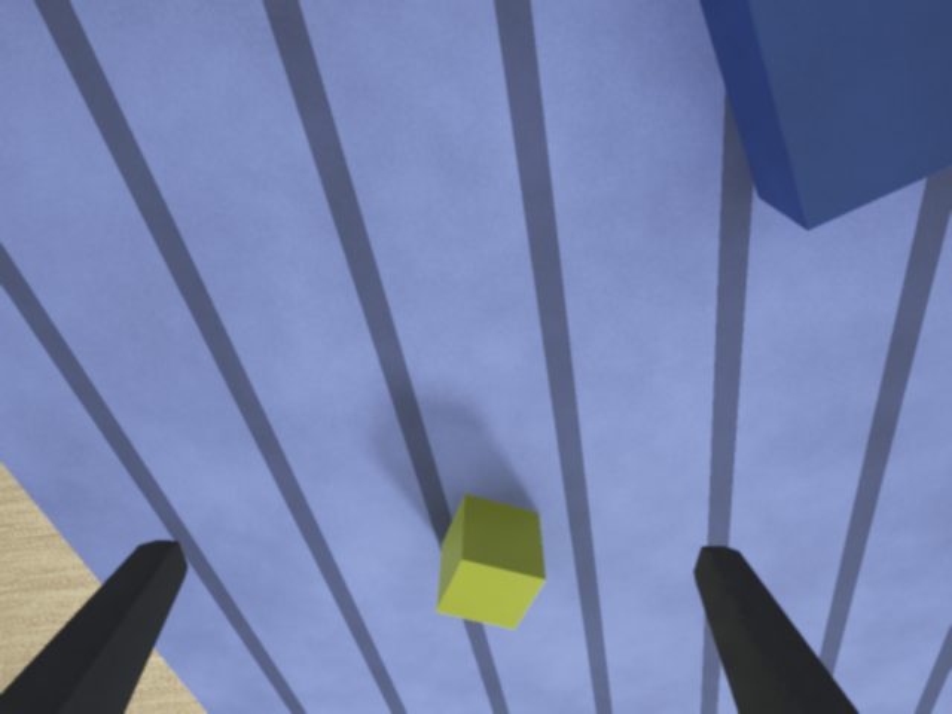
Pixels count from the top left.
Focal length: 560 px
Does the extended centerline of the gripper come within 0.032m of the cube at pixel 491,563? Nope
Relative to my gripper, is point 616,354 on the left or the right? Right
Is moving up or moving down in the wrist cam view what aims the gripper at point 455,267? Up
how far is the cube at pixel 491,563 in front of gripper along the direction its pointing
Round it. 0.04m
